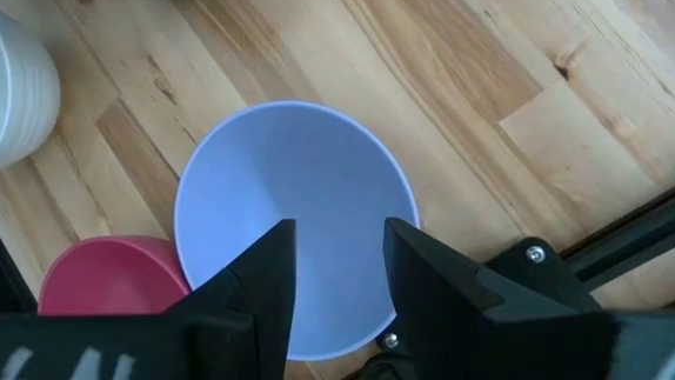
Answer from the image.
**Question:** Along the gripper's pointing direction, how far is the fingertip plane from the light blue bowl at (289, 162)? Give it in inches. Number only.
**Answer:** 6.1

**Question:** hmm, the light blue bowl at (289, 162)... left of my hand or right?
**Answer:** left

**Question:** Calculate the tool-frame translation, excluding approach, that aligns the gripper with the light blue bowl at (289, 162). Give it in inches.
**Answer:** 0.9 to the left and 1.3 down

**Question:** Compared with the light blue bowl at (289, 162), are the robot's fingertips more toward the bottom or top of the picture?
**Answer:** bottom

